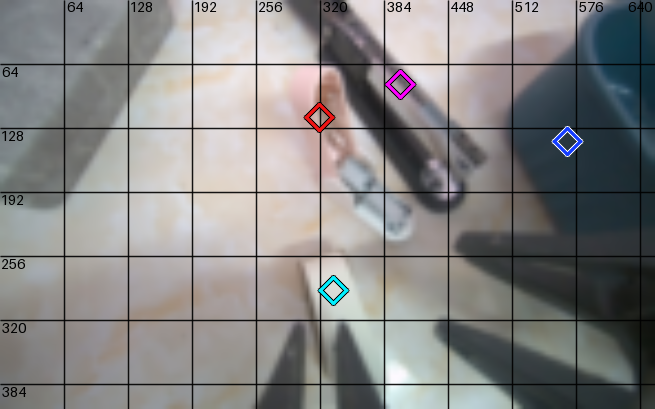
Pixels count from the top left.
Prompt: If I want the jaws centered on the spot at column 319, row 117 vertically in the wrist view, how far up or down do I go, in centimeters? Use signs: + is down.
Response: -7.4

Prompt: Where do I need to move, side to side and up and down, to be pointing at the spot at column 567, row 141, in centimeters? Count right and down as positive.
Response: (+15.7, -5.6)

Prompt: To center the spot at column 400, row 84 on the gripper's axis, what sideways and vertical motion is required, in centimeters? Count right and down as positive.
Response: (+5.6, -8.6)

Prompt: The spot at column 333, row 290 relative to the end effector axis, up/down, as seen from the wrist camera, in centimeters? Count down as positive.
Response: -0.4

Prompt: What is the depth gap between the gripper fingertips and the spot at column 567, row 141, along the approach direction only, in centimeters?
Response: 8.0

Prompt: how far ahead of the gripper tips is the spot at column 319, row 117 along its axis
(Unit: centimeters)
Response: 4.7

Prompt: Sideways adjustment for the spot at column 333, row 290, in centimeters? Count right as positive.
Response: +0.8

